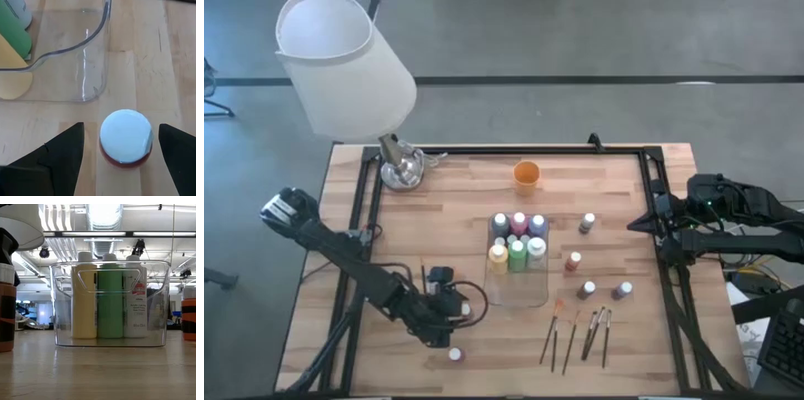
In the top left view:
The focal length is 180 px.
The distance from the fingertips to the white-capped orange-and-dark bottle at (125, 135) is 2.0 cm.
